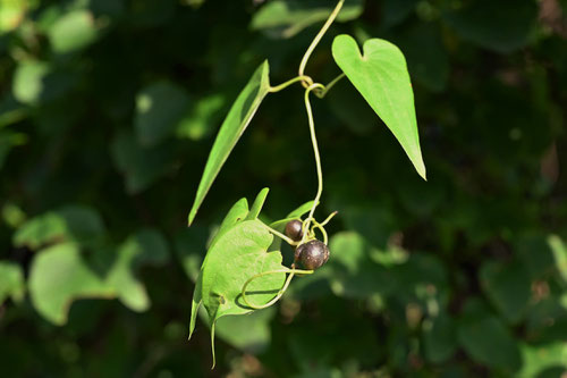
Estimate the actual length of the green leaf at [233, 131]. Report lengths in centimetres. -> Best guess, 7.4 centimetres.
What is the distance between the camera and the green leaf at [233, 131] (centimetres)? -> Roughly 49.3 centimetres.
